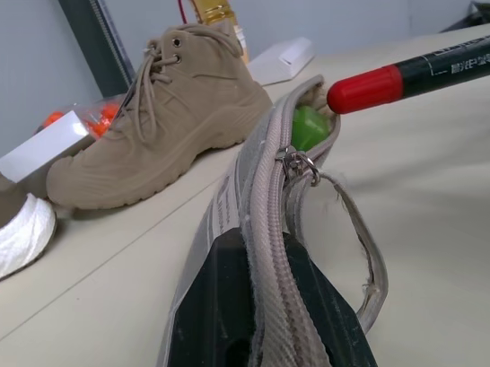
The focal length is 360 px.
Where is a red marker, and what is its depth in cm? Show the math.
Pixel: (478, 58)
Endpoints: (413, 58), (424, 93)
Apparent size = √((424 - 413)² + (93 - 58)²) = 37 px
True size ≈ 1.7 cm
Distance = focal length × true size / apparent size = 360 × 1.7 / 37 = 16.5 cm
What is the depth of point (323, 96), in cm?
17.6
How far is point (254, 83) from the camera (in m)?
0.396
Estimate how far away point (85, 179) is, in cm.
33.0
